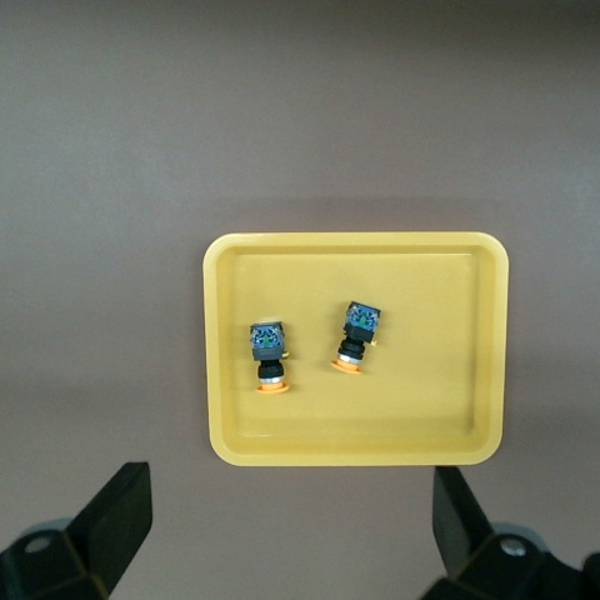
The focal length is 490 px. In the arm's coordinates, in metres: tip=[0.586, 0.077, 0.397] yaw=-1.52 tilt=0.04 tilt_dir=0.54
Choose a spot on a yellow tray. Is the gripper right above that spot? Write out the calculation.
Yellow tray: at (424, 405)
Going straight down, the gripper lands at: (322, 324)
Error right in the image ≈ 0.119 m
Error up in the image ≈ -0.100 m
Image right, in the arm's axes = (cos(yaw), sin(yaw)) = (cos(-1.52), sin(-1.52)) = (0.051, -0.999)
Image up, in the arm's axes = (-sin(yaw), cos(yaw)) = (0.999, 0.051)
Move = error right × image right + error up × image up = 0.119 × (0.051, -0.999) + (-0.100) × (0.999, 0.051) = (-0.094, -0.124) m
New position = tip + move = (0.586, 0.077) + (-0.094, -0.124) = (0.492, -0.047) m
Distance to move = √((-0.094)² + (-0.124)²) = 0.156 m
Lined up (within 0.02 m)? 0.156 ≥ 0.02, so no
